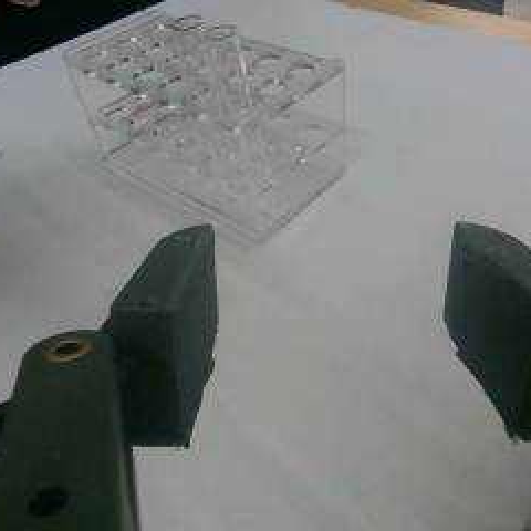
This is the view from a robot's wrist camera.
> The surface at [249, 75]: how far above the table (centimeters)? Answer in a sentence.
Its height is 6.9cm.
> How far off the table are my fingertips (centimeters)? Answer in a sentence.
The tips are 10.0cm up.
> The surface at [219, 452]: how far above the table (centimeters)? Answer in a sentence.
It's 0.0cm up.
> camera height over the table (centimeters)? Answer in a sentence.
The camera is at 18.7cm.
